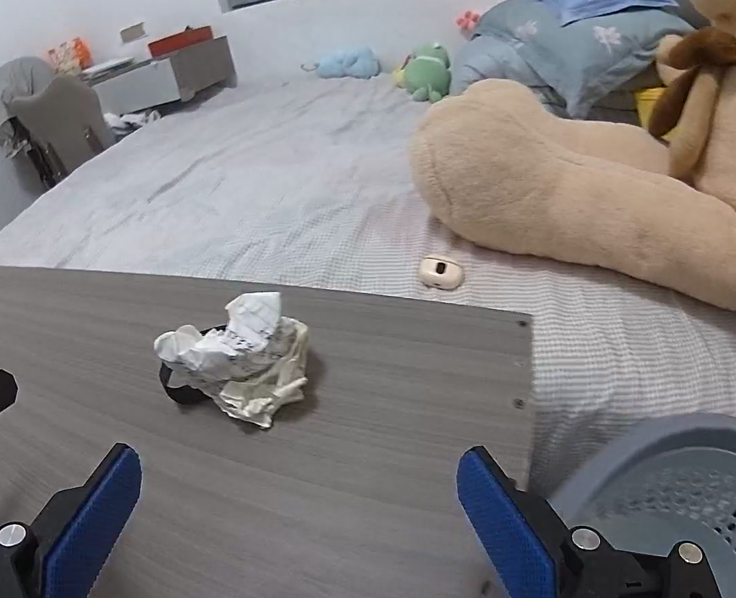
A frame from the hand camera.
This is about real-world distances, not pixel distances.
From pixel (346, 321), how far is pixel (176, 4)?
~201.7 cm.
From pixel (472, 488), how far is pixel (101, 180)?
~120.9 cm.
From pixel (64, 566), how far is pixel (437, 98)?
~131.5 cm.
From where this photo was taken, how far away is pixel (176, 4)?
~147.9 cm.
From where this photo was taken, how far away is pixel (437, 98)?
~116.0 cm.
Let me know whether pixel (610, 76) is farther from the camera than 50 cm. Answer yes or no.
Yes.
